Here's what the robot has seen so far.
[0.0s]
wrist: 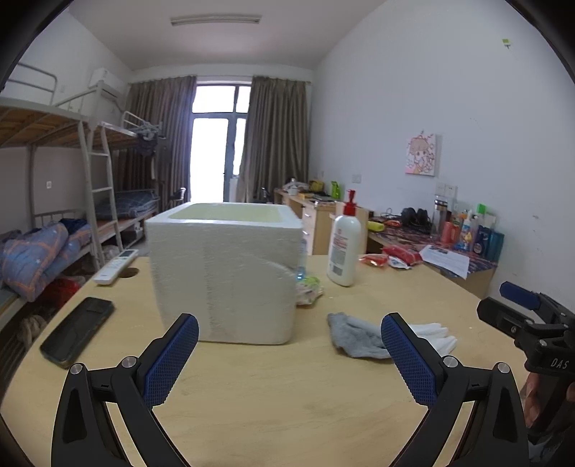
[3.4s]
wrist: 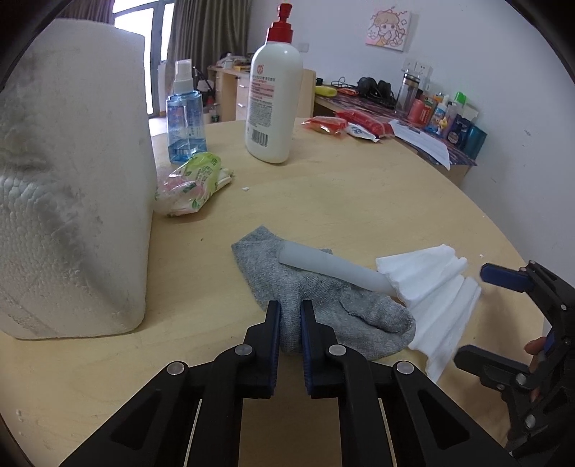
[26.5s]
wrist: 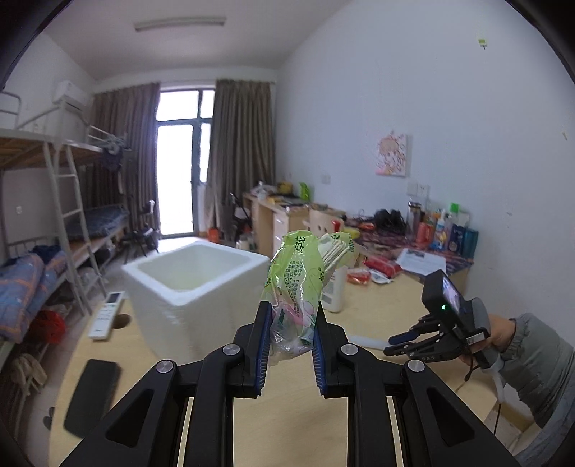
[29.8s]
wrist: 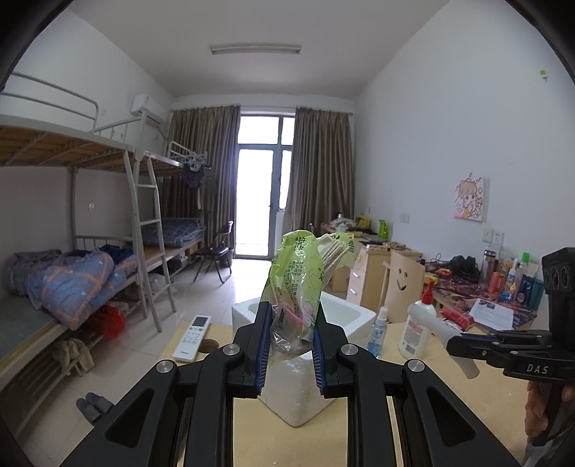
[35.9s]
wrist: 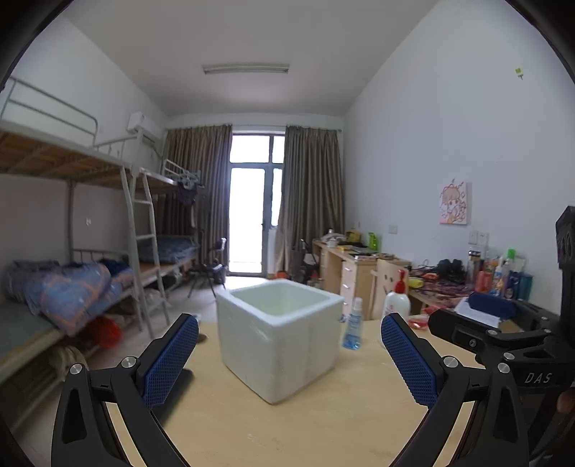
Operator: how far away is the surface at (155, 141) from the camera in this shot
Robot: Its depth is about 3.00 m.
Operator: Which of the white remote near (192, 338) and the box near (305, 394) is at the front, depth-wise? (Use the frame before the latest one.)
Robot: The box is in front.
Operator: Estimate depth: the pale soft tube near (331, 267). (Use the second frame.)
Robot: Around 0.13 m.
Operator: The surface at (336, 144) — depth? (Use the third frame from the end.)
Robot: It's about 1.97 m away.
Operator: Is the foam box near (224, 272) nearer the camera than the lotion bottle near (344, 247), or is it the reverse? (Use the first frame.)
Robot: Pretty sure it's the foam box.
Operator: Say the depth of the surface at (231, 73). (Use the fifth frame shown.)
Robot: Around 2.32 m.
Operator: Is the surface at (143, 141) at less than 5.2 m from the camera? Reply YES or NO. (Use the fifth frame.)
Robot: YES
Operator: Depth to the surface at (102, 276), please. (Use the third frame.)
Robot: That's 1.91 m.
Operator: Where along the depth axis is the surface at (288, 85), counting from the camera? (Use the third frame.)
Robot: The surface at (288, 85) sits about 2.74 m away.
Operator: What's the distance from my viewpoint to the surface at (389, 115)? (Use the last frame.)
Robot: I'd estimate 2.02 m.
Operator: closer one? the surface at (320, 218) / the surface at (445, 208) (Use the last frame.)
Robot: Pretty sure it's the surface at (445, 208).
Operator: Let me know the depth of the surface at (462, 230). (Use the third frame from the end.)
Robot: Looks like 0.91 m.
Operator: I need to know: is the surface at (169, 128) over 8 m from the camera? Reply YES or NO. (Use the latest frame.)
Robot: NO
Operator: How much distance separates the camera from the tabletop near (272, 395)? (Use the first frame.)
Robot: 0.20 m from the camera.
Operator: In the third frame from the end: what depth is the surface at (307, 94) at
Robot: It's about 2.30 m away.
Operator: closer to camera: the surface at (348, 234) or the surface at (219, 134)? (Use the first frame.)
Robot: The surface at (348, 234) is the nearer one.
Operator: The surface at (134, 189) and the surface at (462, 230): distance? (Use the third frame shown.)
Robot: 3.95 m
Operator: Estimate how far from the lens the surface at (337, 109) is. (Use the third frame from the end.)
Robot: That's 1.84 m.
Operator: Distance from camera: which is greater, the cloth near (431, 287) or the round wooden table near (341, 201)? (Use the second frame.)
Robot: The round wooden table is deeper.
